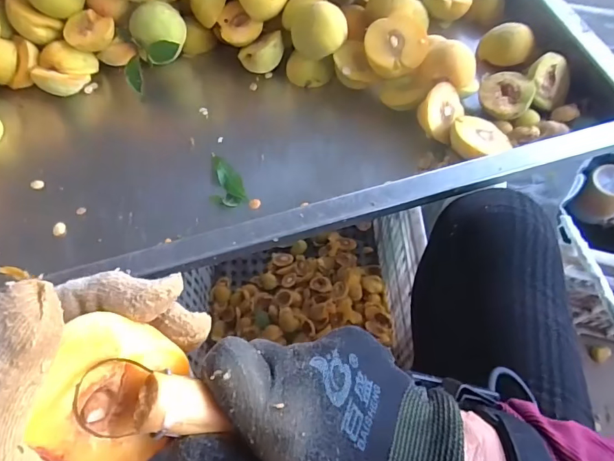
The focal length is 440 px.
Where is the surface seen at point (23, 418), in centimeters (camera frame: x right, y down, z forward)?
(-9.5, 6.3, 14.8)

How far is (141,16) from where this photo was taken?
52.3cm

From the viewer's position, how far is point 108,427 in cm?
17.4

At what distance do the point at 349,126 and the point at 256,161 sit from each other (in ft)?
0.531

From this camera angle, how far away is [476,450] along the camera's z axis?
0.197m

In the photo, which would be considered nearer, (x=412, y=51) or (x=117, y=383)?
(x=117, y=383)

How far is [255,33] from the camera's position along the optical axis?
55.7 cm

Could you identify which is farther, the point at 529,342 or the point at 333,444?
the point at 529,342

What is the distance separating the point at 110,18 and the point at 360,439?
0.561m

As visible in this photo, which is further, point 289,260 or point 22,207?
point 289,260

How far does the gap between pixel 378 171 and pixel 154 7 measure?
330 mm

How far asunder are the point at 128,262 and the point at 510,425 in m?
0.317

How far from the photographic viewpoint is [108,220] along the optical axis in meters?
0.474

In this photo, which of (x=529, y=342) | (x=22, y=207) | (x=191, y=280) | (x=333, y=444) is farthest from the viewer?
(x=191, y=280)

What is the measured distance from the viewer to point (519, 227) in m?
0.377

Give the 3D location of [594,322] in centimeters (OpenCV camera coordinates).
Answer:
(52.6, 16.8, 81.9)

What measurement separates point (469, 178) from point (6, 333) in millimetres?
394

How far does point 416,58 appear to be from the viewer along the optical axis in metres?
0.503

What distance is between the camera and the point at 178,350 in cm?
19.0

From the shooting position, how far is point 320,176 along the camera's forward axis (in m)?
0.498

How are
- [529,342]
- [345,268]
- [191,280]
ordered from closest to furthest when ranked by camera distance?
[529,342], [191,280], [345,268]

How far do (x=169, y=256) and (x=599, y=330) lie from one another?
31.35 inches

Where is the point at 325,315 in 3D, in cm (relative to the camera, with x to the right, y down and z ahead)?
(3.2, 14.5, 75.3)
